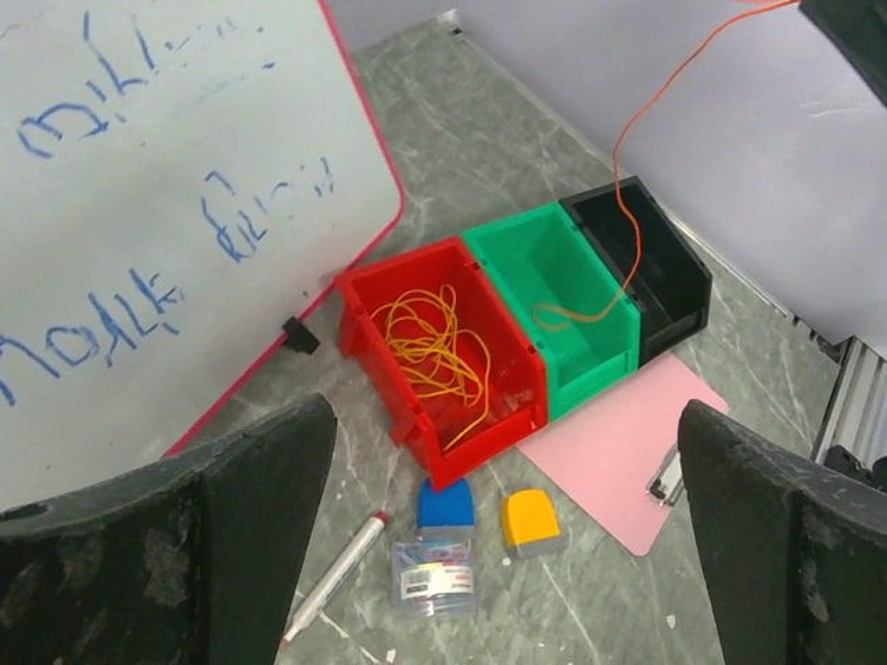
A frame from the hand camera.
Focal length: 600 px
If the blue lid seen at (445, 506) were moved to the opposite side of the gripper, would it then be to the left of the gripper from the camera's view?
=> No.
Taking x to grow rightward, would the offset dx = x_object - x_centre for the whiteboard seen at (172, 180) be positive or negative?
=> Negative.
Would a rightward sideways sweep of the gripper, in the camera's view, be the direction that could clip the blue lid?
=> No.
